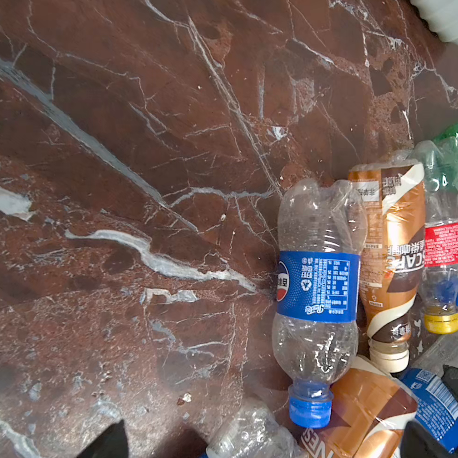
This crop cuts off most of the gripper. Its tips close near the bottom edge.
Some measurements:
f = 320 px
- In this wrist-cam shot, should you move up or down to point straight at the blue-labelled bottle near x=320, y=213? Return JSON.
- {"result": "up"}
- gripper to the blue-labelled bottle near x=320, y=213: go left or go right? Return JSON.
- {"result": "right"}
- How far forward along the tool axis does the blue-labelled bottle near x=320, y=213 sit relative to the gripper's fingertips in cm? Return JSON.
- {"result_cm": 13.6}
